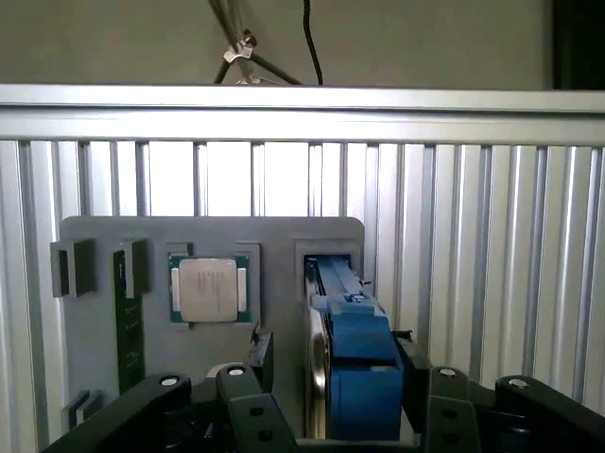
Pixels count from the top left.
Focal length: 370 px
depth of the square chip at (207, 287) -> 9.4 inches
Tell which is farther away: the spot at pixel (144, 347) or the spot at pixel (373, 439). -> The spot at pixel (144, 347)
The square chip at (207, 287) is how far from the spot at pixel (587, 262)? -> 10.6 inches
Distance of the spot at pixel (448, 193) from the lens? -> 10.2 inches
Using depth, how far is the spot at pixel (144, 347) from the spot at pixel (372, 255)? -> 6.7 inches
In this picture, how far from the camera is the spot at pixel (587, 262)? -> 10.5 inches
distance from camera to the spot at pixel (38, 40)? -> 39.8 inches
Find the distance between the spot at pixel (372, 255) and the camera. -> 10.3 inches
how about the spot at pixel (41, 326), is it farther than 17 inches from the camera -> No
